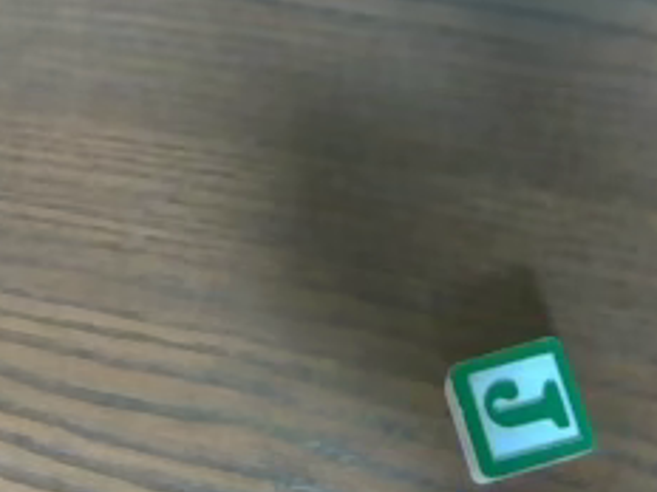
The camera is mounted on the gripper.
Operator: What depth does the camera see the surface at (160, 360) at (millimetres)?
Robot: 278
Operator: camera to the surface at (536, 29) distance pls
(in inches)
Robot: 11.8
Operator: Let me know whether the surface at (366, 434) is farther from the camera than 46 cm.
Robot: no
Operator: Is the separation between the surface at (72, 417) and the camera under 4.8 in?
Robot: no
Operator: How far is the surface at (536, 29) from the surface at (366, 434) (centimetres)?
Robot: 14.0
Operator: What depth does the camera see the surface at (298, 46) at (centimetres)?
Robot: 30.5
